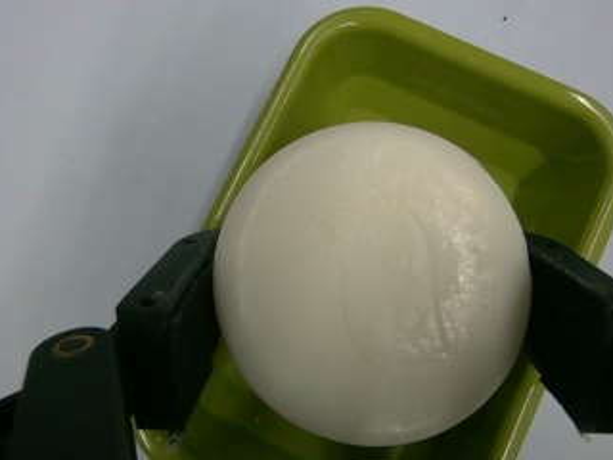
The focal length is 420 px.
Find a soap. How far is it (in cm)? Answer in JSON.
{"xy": [374, 273], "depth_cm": 7.4}
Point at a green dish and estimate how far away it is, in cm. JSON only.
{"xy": [376, 68], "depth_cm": 12.8}
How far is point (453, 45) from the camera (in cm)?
11.1
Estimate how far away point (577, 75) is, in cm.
14.7
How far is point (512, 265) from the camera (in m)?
0.077
